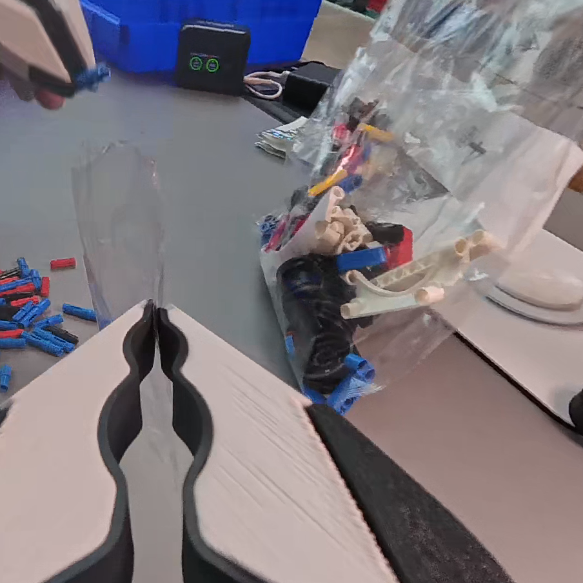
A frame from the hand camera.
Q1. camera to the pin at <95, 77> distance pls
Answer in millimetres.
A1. 173 mm

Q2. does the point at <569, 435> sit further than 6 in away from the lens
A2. yep

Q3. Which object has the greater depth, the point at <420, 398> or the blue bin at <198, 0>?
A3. the blue bin at <198, 0>

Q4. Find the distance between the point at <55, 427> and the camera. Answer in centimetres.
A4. 8.0 cm

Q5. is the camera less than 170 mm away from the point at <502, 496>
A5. nope

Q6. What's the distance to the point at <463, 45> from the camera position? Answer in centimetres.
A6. 26.3 cm

